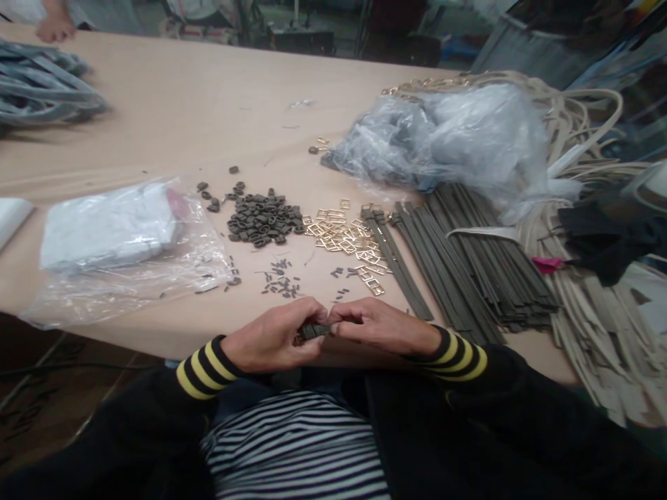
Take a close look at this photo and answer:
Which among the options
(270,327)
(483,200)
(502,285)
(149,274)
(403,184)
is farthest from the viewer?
(403,184)

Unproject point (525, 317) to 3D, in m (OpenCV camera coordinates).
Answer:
(0.251, 0.118, 0.317)

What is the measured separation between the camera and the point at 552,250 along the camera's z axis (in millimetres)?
364

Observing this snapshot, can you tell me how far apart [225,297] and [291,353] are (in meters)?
0.154

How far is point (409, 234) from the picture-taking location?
399 mm

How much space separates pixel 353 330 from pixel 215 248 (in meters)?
0.259

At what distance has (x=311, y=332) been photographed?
227 millimetres

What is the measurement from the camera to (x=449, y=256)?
0.373 metres

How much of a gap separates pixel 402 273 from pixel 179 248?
0.351 metres

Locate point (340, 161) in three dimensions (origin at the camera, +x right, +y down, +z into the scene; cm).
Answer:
(1.1, -21.5, 41.2)

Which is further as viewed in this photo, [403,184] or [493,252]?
[403,184]

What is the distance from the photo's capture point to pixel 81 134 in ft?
1.459

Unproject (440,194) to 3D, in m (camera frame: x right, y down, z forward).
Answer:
(0.200, -0.139, 0.447)

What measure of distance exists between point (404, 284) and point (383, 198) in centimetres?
22.0

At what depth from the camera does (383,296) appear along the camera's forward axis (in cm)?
32.9

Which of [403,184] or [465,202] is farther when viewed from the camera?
[403,184]

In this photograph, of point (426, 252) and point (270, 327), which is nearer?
point (270, 327)

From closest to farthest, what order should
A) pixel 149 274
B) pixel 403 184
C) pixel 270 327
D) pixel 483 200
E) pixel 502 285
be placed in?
pixel 270 327 → pixel 149 274 → pixel 502 285 → pixel 483 200 → pixel 403 184

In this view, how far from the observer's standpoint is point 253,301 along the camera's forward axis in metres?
0.296

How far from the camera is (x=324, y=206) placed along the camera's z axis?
0.412 m

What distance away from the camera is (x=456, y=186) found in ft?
1.445

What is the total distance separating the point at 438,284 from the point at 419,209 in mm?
181

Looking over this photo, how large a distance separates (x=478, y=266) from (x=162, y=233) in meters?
0.472
